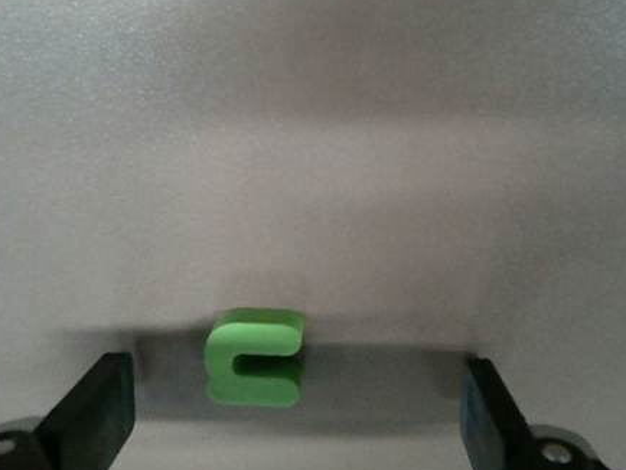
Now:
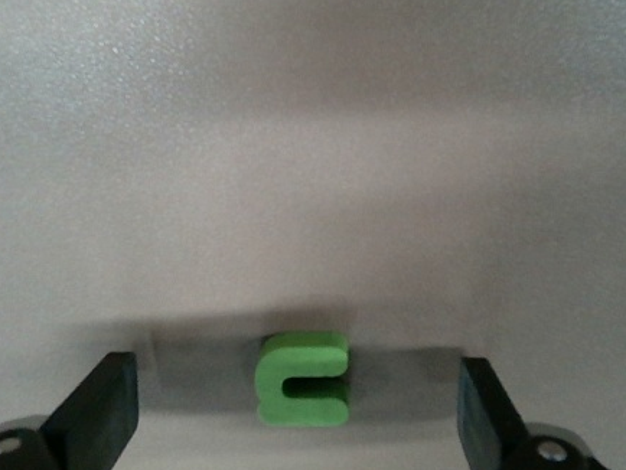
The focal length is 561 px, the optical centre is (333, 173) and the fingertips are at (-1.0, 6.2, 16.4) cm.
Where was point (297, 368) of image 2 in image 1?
[249, 344]
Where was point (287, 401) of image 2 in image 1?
[238, 379]
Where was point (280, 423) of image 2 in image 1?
[229, 401]
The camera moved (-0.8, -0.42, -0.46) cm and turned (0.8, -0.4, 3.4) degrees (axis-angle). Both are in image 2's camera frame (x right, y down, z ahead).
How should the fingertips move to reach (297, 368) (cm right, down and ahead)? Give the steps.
Match in image 1: (249, 344)
Lens distortion: small
With the camera's turn undone = (249, 344) rotated by (-0.8, 0.4, -3.4) degrees = (263, 357)
Parallax in x = 263 - 297 = -34 px
Pixels from centre = 263 - 333 = -70 px
Depth = (focal length * move right - pixels from centre * move ahead) / parallax = (561 * (-0.8) - (-70) * (-0.46)) / (-34) = (-448.8 - 32.2) / (-34) = -481 / (-34) = 14.1 cm
Right of the camera = (x - centre x) * depth / focal length = (297 - 333) * 14.1 / 561 = -0.9 cm
Down from the camera = (y - centre y) * depth / focal length = (368 - 173) * 14.1 / 561 = 4.9 cm
Offset = (right, down, depth) - fingertips = (-0.9, 4.9, 14.1) - (-1.0, 6.2, 16.4) = (0.1, -1.3, -2.3) cm
Between the fingers? maybe
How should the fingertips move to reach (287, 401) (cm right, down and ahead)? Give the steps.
Match in image 1: (238, 379)
Lens distortion: small
With the camera's turn undone = (238, 379) rotated by (-0.8, 0.4, -3.4) degrees = (254, 393)
Parallax in x = 254 - 287 = -33 px
Pixels from centre = 254 - 333 = -79 px
Depth = (focal length * move right - pixels from centre * move ahead) / parallax = (561 * (-0.8) - (-79) * (-0.46)) / (-33) = (-448.8 - 36.34) / (-33) = -485.14 / (-33) = 14.7 cm
Right of the camera = (x - centre x) * depth / focal length = (287 - 333) * 14.7 / 561 = -1.2 cm
Down from the camera = (y - centre y) * depth / focal length = (401 - 173) * 14.7 / 561 = 6.0 cm
Offset = (right, down, depth) - fingertips = (-1.2, 6.0, 14.7) - (-1.0, 6.2, 16.4) = (-0.2, -0.2, -1.7) cm
Between the fingers? yes
